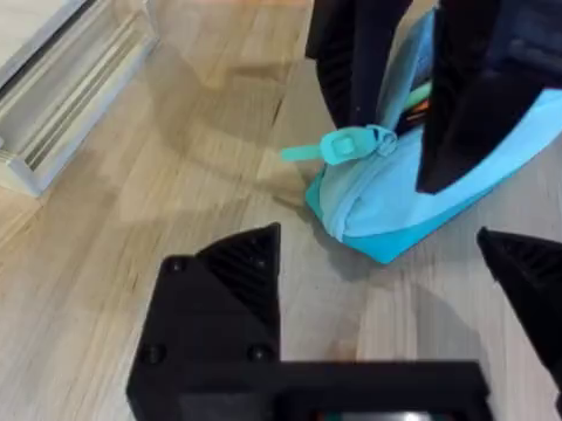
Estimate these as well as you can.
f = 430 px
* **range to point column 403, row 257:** 291 mm
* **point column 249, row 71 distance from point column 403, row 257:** 209 mm
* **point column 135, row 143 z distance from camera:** 334 mm
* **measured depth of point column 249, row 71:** 378 mm
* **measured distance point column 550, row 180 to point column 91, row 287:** 343 mm
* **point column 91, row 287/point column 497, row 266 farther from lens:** point column 91, row 287
